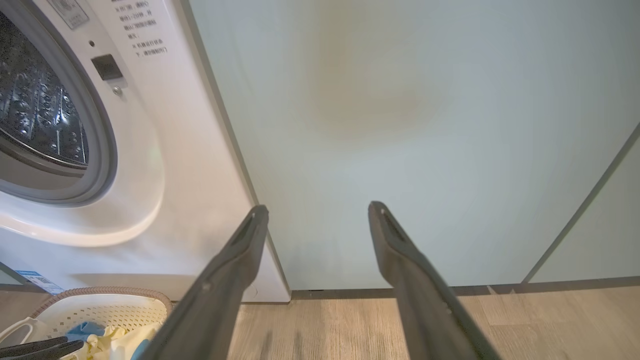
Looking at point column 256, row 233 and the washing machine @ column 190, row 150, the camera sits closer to point column 256, row 233.
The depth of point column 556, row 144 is 9.8 inches.
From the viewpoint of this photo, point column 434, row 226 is 12.9 inches away.
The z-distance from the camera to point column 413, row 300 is 2.7 inches.
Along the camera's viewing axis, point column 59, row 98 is 10.8 inches out.
